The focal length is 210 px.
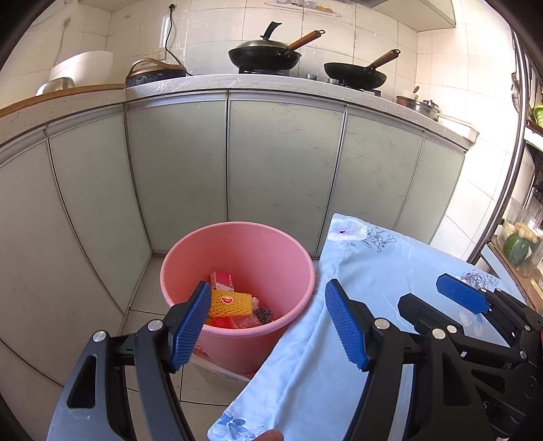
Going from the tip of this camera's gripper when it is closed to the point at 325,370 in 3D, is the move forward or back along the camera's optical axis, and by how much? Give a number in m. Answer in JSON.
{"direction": "forward", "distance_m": 0.055}

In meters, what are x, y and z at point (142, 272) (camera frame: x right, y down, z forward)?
(-0.556, 0.182, 0.772)

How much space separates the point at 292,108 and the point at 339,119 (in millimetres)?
171

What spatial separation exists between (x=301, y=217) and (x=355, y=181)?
0.869 feet

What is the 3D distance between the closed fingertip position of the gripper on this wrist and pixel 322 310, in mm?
145

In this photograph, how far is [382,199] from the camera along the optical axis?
2.698 feet

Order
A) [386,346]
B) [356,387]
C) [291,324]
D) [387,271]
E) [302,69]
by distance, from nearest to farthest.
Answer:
[386,346] → [356,387] → [291,324] → [387,271] → [302,69]

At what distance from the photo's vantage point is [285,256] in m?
0.365

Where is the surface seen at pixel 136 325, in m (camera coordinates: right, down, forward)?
(-0.503, 0.357, 0.614)

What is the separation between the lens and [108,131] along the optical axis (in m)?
0.457

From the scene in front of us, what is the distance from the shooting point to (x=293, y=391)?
0.522ft

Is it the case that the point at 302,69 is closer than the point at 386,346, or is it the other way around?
the point at 386,346

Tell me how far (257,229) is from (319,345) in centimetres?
23.3

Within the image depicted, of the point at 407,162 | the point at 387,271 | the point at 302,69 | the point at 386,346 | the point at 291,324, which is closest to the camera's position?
the point at 386,346

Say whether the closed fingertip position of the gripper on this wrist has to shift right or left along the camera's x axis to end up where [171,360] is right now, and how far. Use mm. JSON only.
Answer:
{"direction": "left", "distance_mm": 36}

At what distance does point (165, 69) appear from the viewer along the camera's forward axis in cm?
57.7

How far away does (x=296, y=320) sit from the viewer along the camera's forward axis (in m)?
0.240

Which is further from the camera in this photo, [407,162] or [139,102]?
[407,162]

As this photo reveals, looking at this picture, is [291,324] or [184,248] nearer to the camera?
[291,324]

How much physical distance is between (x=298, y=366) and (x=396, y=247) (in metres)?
0.301

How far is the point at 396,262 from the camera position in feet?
1.102

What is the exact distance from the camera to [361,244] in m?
0.352

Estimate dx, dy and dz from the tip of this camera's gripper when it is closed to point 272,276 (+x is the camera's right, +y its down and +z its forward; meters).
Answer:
(0.004, 0.056, 0.274)

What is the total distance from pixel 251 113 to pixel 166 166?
14.01 inches

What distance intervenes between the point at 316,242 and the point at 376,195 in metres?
0.341

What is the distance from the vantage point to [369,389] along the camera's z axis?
0.045 metres

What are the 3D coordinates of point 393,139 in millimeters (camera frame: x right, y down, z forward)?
(479, -356, 662)
